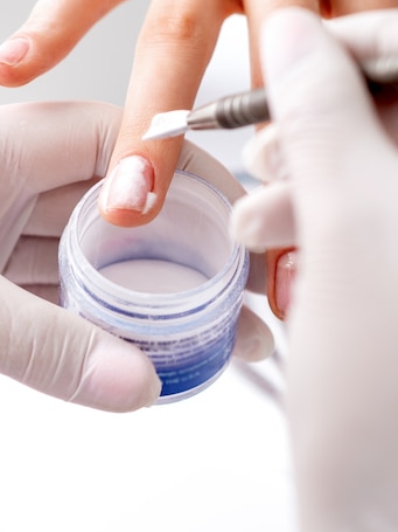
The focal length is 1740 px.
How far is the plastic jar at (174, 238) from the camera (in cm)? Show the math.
Edges: (176, 171), (176, 401)
True span: about 5.3 cm
Span in pixels = 401 - 171 = 230 px
Distance = focal length * true span / span in pixels = 1740 * 5.3 / 230 = 40.1 cm
